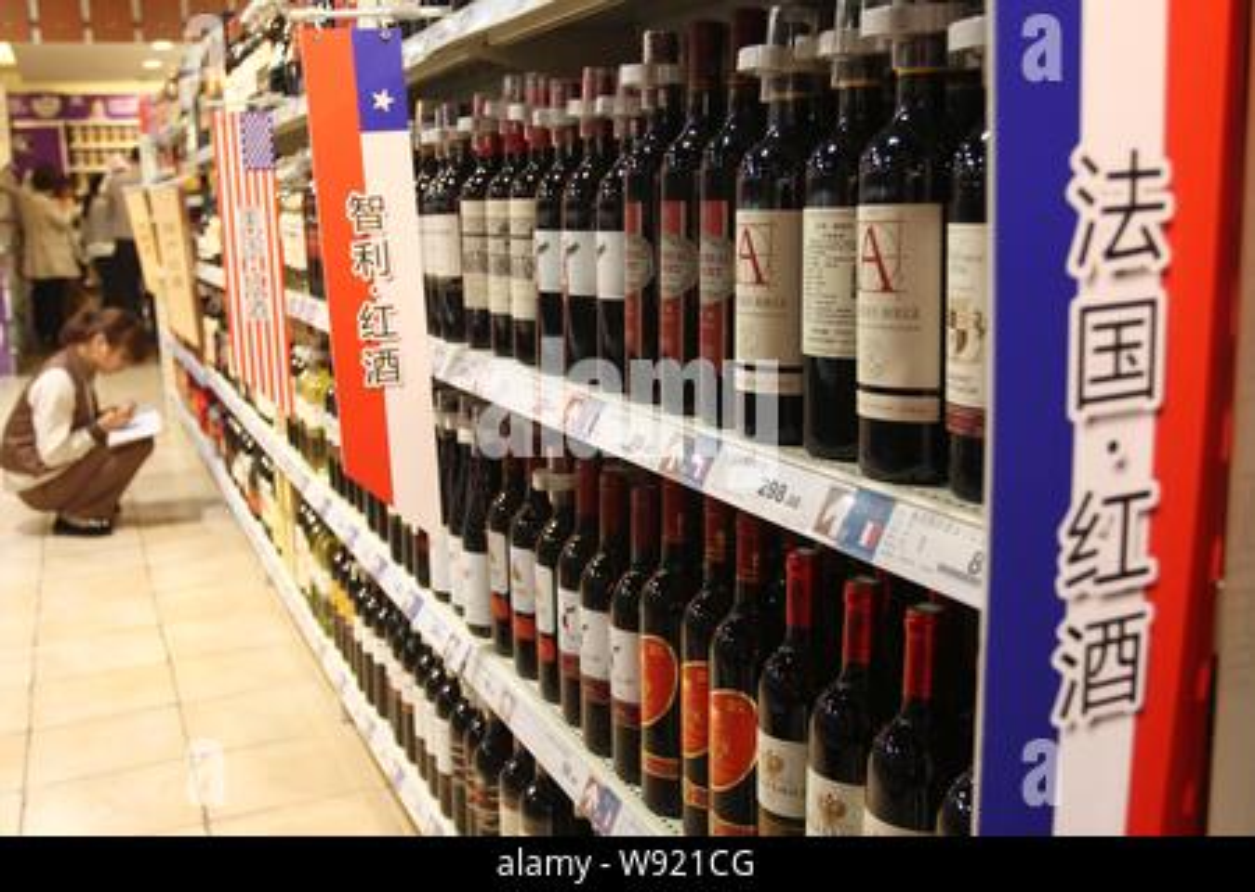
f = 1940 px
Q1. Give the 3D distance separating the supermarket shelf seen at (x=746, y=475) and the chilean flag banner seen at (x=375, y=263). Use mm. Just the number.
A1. 678

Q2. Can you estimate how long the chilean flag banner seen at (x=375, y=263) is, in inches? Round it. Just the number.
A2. 21

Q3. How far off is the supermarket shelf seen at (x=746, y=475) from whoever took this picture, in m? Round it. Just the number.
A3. 1.54

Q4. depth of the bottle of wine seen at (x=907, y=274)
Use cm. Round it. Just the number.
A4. 140

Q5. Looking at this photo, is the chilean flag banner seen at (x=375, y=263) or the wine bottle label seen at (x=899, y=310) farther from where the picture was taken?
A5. chilean flag banner

